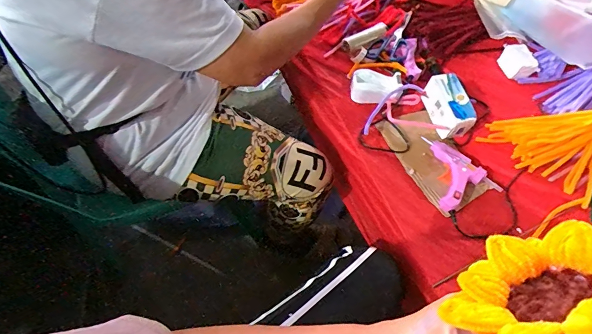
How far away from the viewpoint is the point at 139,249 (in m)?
1.096

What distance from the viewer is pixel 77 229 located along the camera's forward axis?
777 mm

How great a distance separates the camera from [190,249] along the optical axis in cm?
116.5

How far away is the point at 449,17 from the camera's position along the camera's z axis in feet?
2.701

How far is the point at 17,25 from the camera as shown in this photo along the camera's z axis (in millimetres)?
494

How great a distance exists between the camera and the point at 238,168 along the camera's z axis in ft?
2.271

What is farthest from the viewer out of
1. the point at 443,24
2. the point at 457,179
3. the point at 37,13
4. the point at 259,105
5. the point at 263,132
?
the point at 259,105

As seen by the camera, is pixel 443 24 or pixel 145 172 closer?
pixel 145 172

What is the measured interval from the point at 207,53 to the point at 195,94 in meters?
0.153

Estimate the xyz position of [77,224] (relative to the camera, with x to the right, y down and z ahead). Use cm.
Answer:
(-44.1, 11.7, 75.1)

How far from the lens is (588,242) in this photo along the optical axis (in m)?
0.204

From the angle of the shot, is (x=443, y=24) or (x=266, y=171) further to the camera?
(x=443, y=24)

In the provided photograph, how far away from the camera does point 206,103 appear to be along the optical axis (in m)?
0.691

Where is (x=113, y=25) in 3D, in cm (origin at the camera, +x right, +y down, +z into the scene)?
(-23.9, -18.5, 48.7)

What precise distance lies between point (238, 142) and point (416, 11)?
0.520 meters

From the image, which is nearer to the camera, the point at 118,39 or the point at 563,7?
the point at 118,39

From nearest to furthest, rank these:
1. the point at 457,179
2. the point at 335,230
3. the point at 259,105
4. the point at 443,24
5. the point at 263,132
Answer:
1. the point at 457,179
2. the point at 263,132
3. the point at 443,24
4. the point at 335,230
5. the point at 259,105

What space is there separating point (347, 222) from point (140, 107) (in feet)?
2.527

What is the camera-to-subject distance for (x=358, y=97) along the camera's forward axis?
73.7 cm

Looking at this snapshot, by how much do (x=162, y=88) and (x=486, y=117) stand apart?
1.979ft

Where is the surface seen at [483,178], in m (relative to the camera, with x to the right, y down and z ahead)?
(0.324, 0.020, 0.643)

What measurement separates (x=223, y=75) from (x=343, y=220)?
2.369ft

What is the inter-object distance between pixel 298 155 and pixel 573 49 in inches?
22.40
